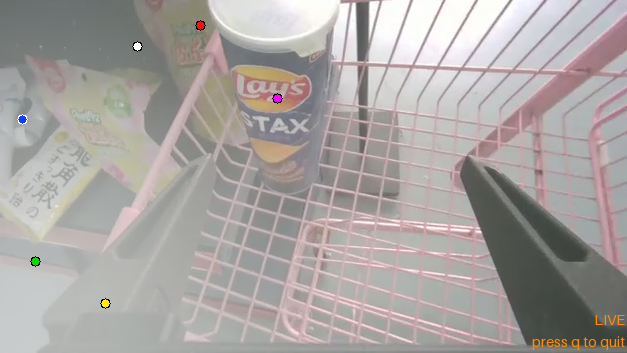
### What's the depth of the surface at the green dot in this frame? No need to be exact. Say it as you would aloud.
Ninety-one centimetres

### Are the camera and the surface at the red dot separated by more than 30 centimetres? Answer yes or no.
Yes

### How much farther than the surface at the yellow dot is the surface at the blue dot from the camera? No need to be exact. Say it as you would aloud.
Forty-seven centimetres

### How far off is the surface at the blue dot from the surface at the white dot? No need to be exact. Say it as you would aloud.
Twenty-three centimetres

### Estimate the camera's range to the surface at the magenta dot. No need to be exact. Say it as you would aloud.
Twenty centimetres

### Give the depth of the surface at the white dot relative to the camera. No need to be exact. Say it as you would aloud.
Fifty-two centimetres

